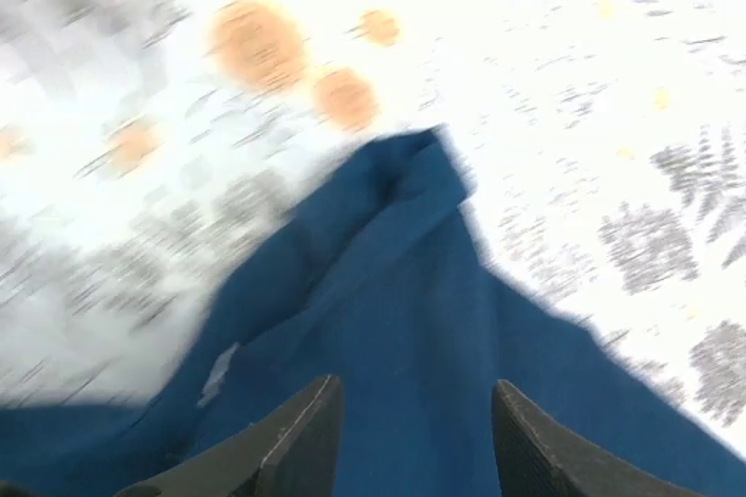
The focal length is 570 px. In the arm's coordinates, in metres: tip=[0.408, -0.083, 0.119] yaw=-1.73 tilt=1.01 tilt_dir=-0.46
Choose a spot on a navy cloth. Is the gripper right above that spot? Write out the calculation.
Navy cloth: pixel (373, 290)
Spot straight below the gripper: (316, 380)
Gap right in the picture ≈ 0.018 m
Gap up in the picture ≈ 0.037 m
Picture right, in the arm's axes = (cos(yaw), sin(yaw)) = (cos(-1.73), sin(-1.73)) = (-0.159, -0.987)
Picture up, in the arm's axes = (-sin(yaw), cos(yaw)) = (0.987, -0.159)
Move = gap right × picture right + gap up × picture up = 0.018 × (-0.159, -0.987) + 0.037 × (0.987, -0.159) = (0.034, -0.024) m
Goal = tip + move = (0.408, -0.083) + (0.034, -0.024) = (0.442, -0.107) m
Length of the move = √(0.034² + (-0.024)²) = 0.042 m
Lined up (within 0.02 m)? 0.042 ≥ 0.02, so no
